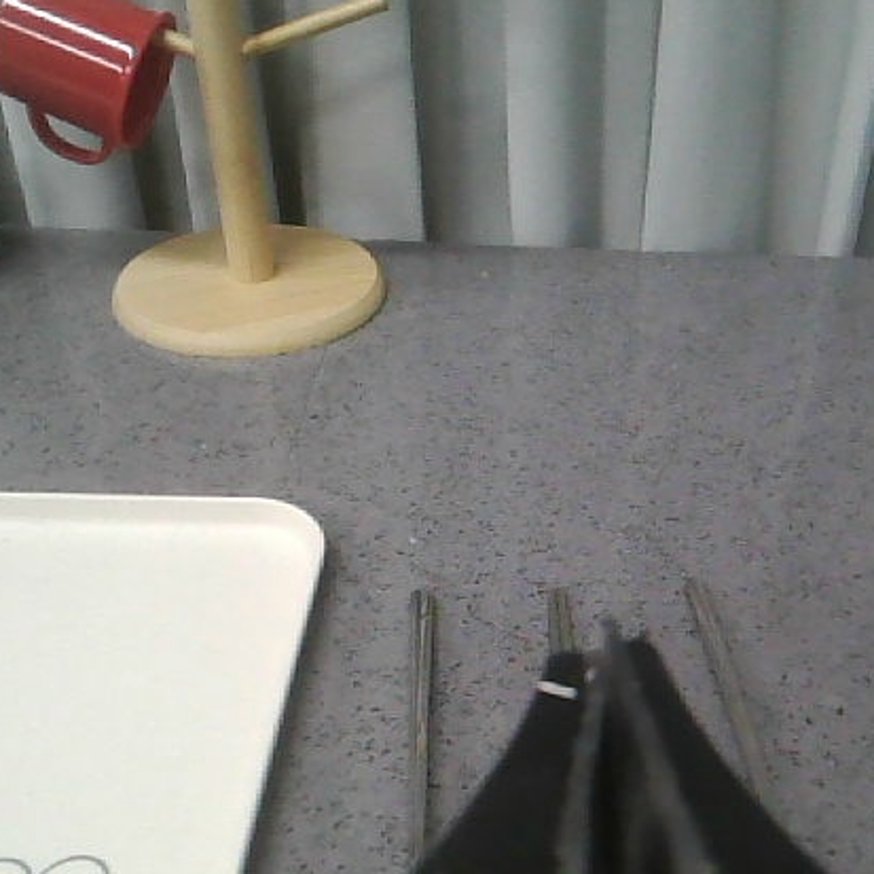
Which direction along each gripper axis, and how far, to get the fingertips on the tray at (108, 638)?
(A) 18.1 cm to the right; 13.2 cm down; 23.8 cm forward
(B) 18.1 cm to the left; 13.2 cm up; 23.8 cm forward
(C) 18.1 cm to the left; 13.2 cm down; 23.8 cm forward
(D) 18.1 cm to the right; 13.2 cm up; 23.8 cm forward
(C)
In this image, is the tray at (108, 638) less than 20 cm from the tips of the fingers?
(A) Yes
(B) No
(B)
